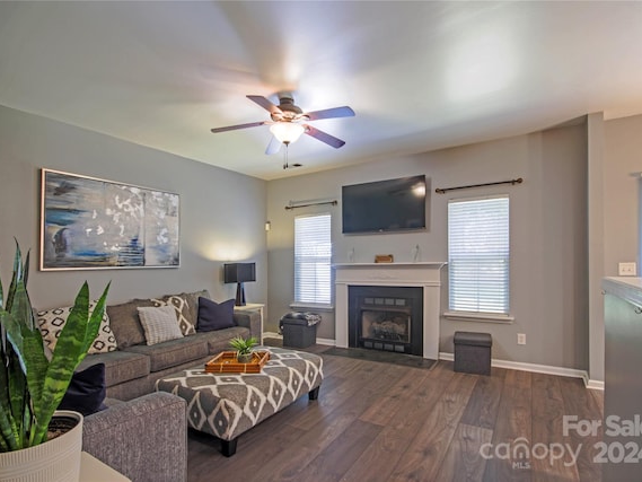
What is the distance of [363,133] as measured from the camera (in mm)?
3799

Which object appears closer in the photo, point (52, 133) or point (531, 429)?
point (531, 429)

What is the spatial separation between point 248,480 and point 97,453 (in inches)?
37.5

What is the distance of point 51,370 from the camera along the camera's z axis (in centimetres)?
85

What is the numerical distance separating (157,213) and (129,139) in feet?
2.88

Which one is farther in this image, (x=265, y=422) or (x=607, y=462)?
(x=265, y=422)

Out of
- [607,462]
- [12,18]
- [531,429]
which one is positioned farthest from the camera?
[531,429]

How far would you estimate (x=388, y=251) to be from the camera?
15.7 ft

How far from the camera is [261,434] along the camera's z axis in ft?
8.11

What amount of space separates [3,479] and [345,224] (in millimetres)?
4495

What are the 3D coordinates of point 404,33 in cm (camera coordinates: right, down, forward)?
(50, -124, 209)

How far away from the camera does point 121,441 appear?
4.63 feet

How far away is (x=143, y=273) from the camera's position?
4.06 metres

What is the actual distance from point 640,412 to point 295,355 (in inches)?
91.0

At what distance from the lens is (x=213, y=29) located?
6.67ft

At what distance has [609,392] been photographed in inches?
66.3

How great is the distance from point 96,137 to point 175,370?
2.53 meters

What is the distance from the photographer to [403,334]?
4568 mm

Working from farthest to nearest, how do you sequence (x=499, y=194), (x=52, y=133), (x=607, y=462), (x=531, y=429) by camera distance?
(x=499, y=194)
(x=52, y=133)
(x=531, y=429)
(x=607, y=462)

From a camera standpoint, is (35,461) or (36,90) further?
(36,90)

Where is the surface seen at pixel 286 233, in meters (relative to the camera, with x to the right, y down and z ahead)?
(-0.57, -0.13, 5.72)

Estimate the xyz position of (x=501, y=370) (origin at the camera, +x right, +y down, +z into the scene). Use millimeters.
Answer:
(1966, 1414, 3843)

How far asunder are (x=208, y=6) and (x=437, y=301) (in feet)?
12.3
